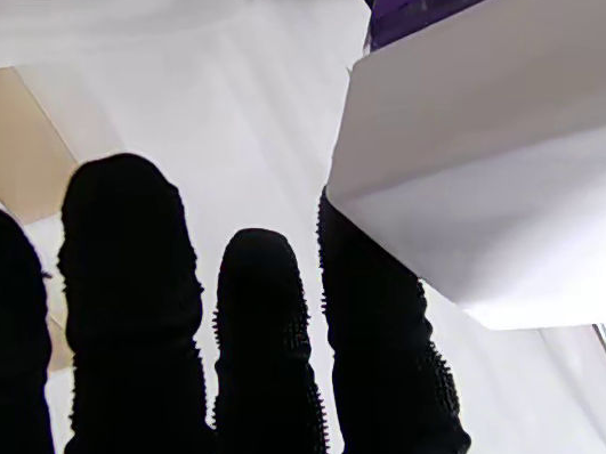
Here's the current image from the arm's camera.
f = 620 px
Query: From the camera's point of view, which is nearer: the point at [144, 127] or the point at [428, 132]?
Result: the point at [428, 132]
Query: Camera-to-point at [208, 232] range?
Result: 0.516 m
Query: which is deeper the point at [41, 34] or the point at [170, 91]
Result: the point at [170, 91]
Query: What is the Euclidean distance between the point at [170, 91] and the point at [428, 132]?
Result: 0.476 m
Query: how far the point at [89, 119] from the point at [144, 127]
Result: 0.048 m
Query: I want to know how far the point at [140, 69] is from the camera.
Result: 0.532 m
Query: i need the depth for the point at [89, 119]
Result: 0.476 m
